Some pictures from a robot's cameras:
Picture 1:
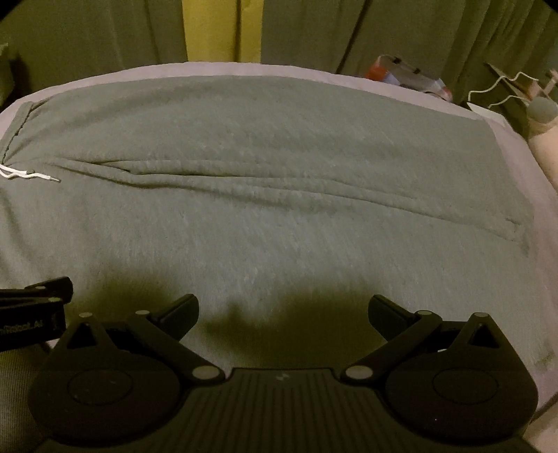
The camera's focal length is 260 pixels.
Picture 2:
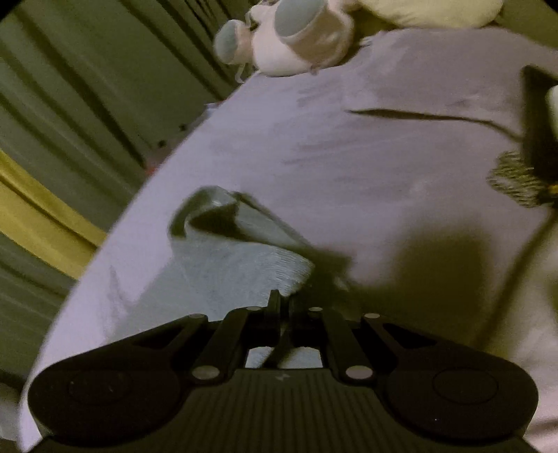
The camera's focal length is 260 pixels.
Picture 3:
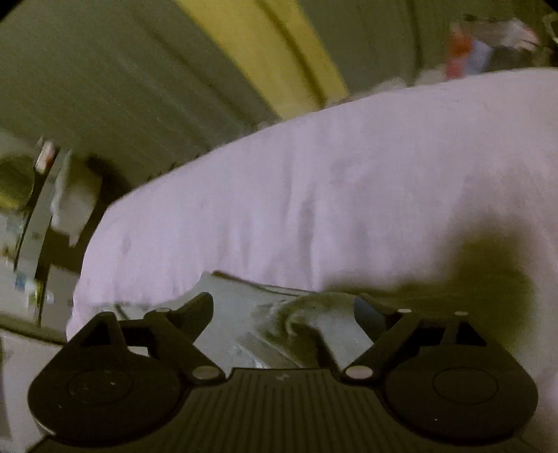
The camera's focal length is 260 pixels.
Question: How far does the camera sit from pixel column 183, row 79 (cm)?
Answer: 88.3 centimeters

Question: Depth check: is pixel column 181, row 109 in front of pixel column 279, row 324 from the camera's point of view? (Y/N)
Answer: N

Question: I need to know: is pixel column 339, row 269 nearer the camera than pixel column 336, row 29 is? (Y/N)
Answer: Y

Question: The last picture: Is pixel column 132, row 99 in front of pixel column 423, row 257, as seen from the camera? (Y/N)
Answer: N

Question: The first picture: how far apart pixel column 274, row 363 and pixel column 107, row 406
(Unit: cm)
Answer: 18.5 centimeters

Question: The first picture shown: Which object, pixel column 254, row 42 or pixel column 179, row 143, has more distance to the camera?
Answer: pixel column 254, row 42

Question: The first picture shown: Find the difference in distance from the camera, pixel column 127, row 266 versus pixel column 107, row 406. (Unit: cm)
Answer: 18.5 centimeters

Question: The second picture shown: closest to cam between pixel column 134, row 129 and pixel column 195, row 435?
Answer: pixel column 195, row 435

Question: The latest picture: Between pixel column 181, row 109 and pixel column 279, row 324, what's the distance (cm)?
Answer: 116.7 centimeters

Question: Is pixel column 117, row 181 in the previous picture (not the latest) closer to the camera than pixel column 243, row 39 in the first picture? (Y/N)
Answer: N

